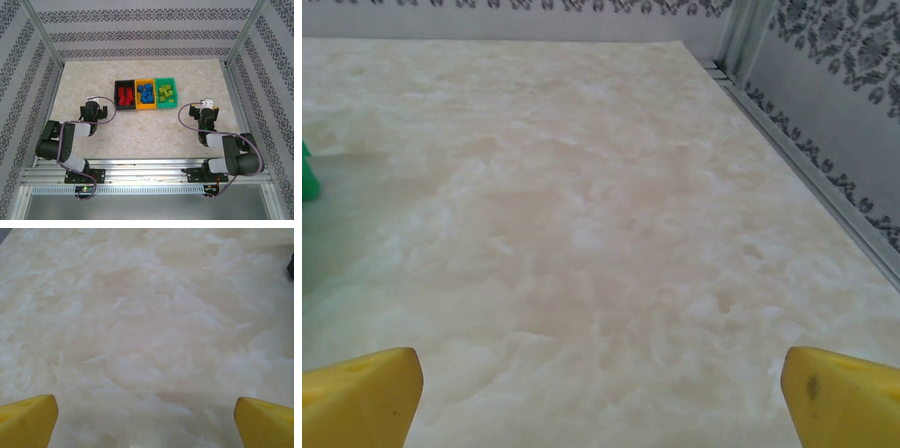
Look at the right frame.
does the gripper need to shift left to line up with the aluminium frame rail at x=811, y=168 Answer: nope
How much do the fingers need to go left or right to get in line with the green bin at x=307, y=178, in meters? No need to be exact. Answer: 0.18 m to the left
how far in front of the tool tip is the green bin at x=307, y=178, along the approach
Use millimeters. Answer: 146 mm
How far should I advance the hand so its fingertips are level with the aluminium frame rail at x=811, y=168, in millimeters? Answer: 302 mm
